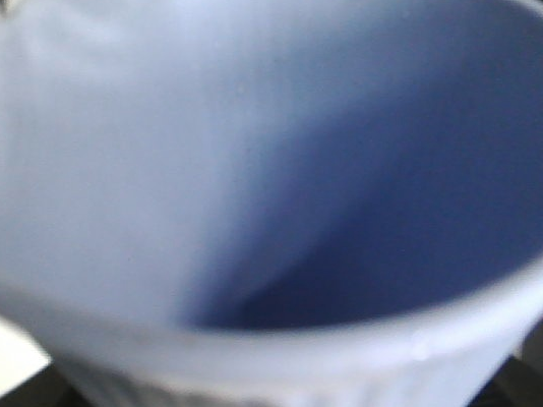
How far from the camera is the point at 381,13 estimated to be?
10.5cm

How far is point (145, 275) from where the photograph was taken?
123 mm

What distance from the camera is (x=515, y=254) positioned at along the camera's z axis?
0.09 metres

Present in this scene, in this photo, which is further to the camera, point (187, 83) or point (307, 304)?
point (307, 304)

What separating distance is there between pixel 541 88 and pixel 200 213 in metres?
0.09

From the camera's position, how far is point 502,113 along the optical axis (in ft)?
0.31

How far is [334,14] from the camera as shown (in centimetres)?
10.8

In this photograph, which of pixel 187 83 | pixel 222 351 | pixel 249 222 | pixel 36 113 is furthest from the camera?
pixel 249 222

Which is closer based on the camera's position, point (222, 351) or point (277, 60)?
point (222, 351)

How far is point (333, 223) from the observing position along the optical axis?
0.459 ft

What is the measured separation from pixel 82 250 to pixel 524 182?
0.09m

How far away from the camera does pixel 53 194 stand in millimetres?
95

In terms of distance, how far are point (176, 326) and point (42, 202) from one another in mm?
59

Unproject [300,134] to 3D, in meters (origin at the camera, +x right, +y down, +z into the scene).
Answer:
(0.007, -0.018, 0.128)

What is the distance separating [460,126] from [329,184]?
4.0 centimetres

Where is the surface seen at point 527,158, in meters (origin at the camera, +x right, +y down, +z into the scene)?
(0.046, -0.008, 0.089)

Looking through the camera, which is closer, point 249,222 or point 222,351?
point 222,351

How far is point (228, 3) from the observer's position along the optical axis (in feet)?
0.35

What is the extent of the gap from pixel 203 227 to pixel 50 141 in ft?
0.17

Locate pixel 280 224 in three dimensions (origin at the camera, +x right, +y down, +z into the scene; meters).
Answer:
(0.003, 0.006, 0.143)

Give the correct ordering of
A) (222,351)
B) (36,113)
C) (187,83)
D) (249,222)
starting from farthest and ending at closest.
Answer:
(249,222), (187,83), (36,113), (222,351)

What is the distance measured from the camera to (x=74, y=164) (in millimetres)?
101

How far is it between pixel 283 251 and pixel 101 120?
0.216 ft
